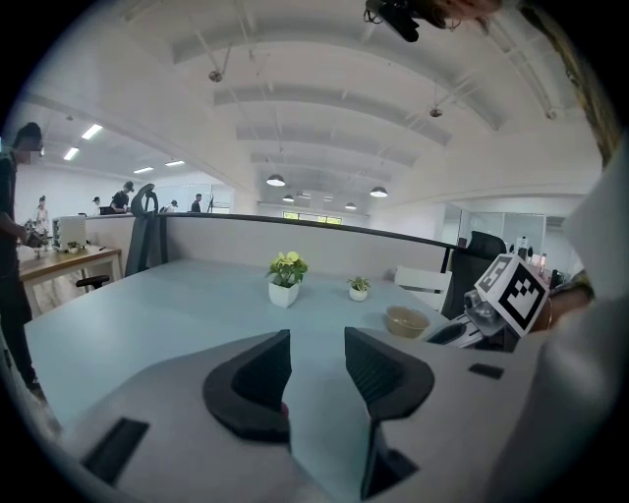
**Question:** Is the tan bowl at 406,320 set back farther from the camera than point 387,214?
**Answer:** no

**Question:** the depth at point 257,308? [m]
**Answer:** 0.372m

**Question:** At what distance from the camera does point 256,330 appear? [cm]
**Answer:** 28.7cm

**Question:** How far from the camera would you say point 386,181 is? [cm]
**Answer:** 476.9cm

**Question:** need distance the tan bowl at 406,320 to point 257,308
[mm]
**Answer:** 410mm

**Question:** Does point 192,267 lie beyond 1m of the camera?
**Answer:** no

